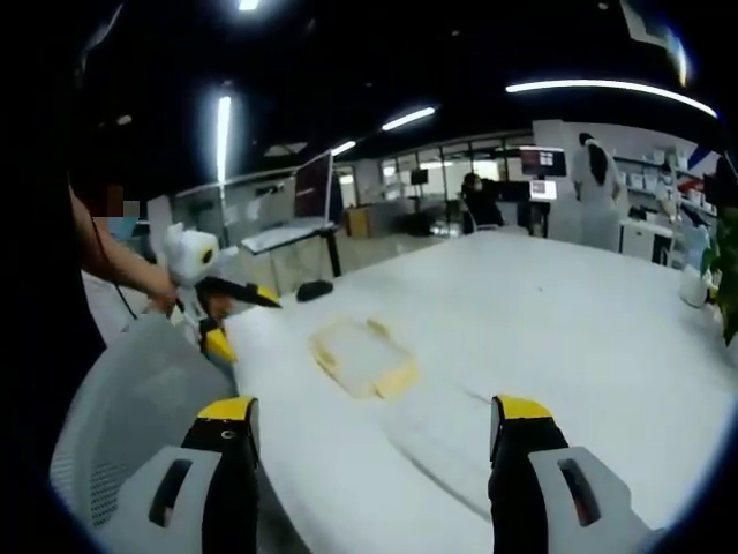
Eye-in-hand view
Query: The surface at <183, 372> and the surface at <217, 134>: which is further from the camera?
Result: the surface at <217, 134>
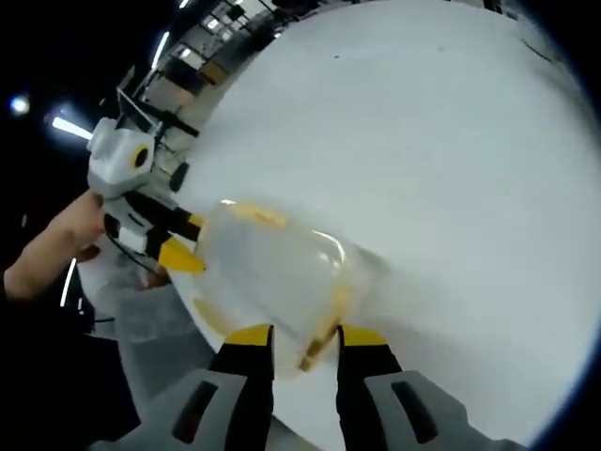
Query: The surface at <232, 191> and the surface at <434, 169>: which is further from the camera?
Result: the surface at <232, 191>
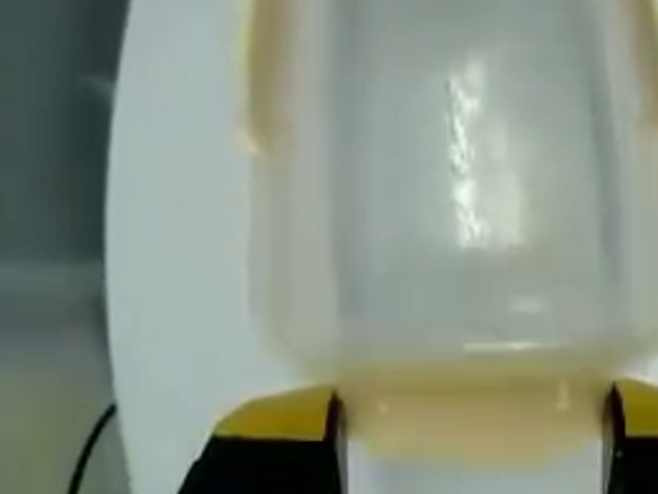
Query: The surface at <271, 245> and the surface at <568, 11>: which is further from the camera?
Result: the surface at <271, 245>
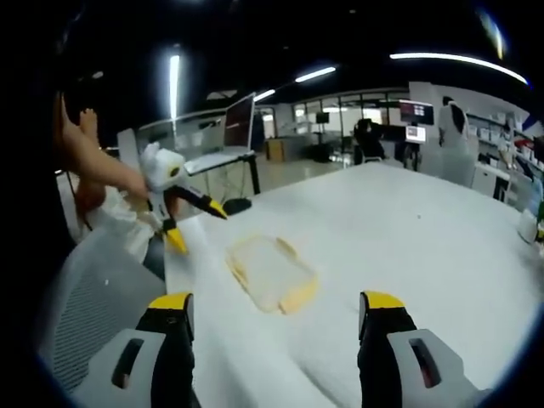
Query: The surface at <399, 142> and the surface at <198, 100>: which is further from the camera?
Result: the surface at <198, 100>
